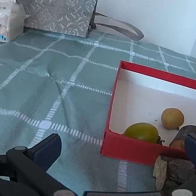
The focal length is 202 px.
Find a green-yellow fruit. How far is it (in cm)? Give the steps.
Position in the image: (142, 131)
Opposite edges: (127, 127), (158, 135)
Apparent size = √((158 - 127)² + (135 - 127)²) = 32 px
Physical size ≈ 3.1 cm
Depth = focal length × physical size / apparent size = 202 × 3.1 / 32 = 19.6 cm
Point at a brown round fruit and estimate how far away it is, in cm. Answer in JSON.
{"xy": [172, 118], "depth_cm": 24.6}
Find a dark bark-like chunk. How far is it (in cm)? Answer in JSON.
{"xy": [172, 170], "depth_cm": 15.8}
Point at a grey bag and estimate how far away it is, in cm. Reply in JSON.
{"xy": [61, 13], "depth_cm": 46.9}
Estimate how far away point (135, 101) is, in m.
0.296
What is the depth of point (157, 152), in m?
0.180
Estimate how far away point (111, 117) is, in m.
0.248
